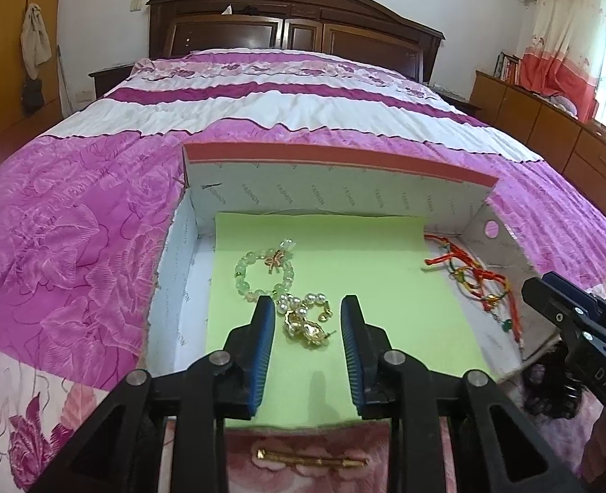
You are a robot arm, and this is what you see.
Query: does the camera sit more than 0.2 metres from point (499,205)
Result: Yes.
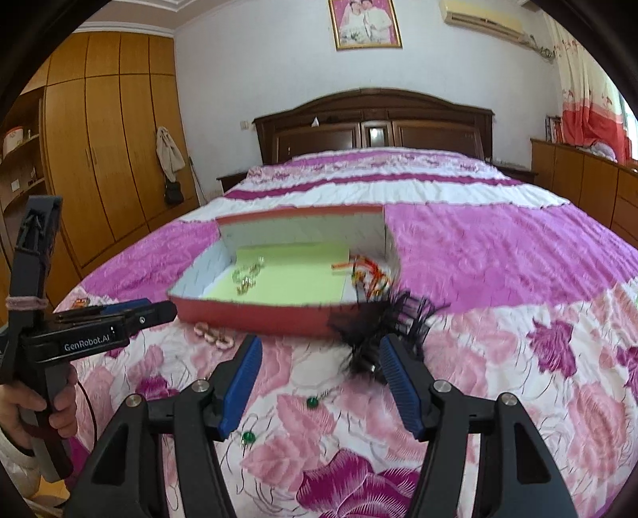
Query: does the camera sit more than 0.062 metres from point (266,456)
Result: Yes.
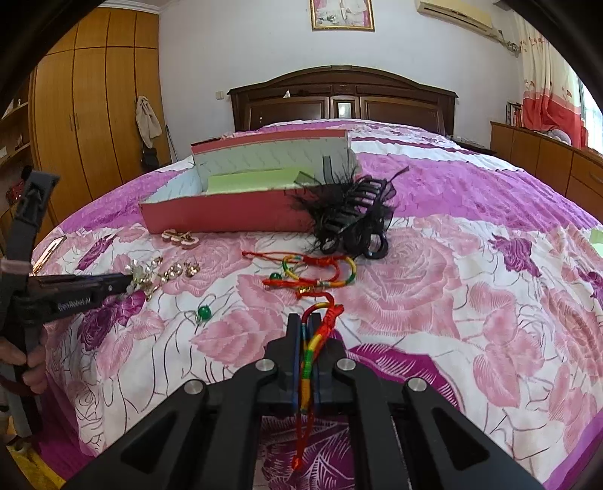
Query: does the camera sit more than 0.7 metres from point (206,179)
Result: No.
